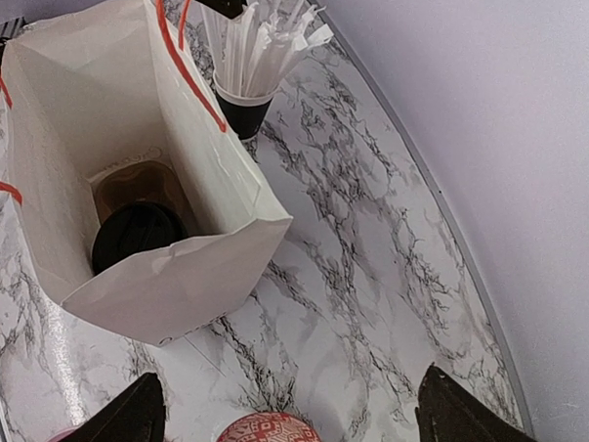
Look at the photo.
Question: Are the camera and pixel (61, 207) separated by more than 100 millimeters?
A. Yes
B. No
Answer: A.

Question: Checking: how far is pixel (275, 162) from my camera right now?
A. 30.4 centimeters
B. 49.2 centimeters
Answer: B.

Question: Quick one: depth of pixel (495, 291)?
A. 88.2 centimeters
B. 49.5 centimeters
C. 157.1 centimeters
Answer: B.

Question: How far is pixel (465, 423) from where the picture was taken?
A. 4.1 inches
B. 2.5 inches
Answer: B.

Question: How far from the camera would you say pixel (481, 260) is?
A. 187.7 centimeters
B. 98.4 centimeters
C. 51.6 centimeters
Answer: C.

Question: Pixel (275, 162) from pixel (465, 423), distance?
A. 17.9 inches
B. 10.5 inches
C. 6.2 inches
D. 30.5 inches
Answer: A.

